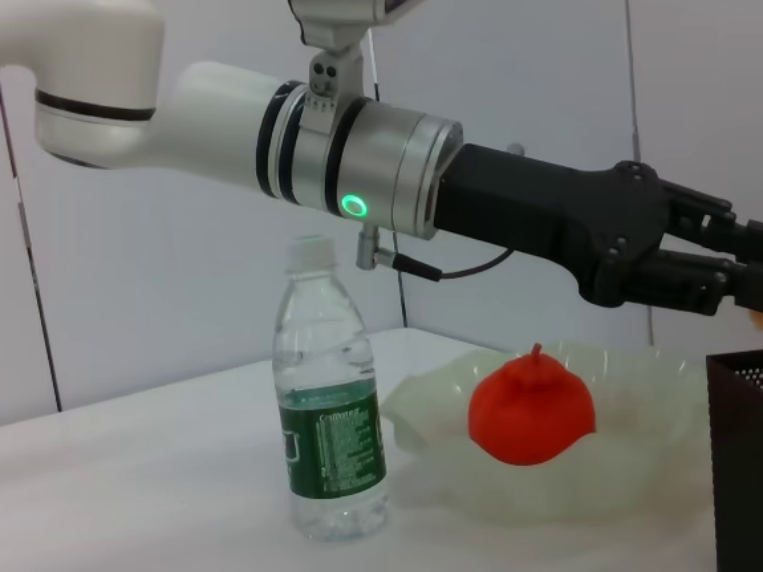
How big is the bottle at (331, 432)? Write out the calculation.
Physical size ≈ 18.0 cm
Edges: (306, 236), (346, 539)
Size in the image = √((346 − 306)² + (539 − 236)²) = 306 px
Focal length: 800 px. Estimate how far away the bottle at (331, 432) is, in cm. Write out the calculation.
Distance from the camera = focal length × physical size ÷ size in the image = 800 × 18.0 ÷ 306 = 47.1 cm
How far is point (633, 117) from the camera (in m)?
0.62
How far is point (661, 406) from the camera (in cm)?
55.3
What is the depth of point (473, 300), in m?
0.86
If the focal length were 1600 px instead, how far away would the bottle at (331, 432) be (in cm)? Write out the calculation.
Distance from the camera = focal length × physical size ÷ size in the image = 1600 × 18.0 ÷ 306 = 94.1 cm
